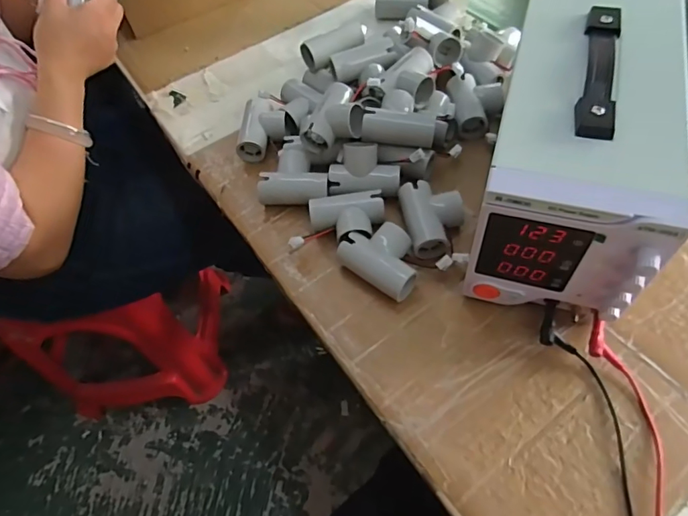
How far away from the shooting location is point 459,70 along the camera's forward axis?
1.801 ft

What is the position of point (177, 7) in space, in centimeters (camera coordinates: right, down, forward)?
(-25.8, -38.9, 75.1)

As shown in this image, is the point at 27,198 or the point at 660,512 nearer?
the point at 660,512

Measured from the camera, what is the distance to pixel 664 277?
17.37 inches

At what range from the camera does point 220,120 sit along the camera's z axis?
24.34 inches

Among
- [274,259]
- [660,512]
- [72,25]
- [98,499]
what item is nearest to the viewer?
[660,512]

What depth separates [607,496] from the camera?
348 mm

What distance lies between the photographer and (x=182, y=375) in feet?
3.636

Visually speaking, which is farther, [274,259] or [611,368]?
[274,259]

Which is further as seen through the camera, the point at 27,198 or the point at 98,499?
the point at 98,499

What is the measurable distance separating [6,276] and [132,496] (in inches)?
29.33

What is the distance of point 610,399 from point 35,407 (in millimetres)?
1306

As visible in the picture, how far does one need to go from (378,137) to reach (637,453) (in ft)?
1.162

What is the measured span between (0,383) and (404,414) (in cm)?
128.3

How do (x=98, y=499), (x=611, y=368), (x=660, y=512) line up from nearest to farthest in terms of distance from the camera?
(x=660, y=512), (x=611, y=368), (x=98, y=499)

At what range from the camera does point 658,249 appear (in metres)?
0.313

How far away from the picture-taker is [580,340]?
1.349ft

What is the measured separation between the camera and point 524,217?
33.1 cm

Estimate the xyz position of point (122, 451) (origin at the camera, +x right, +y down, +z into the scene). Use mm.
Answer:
(-522, 456, 1143)

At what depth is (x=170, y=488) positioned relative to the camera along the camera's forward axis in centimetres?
108.2

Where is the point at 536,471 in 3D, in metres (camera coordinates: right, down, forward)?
(0.144, 0.160, 0.362)

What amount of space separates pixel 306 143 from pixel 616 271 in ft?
1.060

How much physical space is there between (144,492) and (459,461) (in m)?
0.964
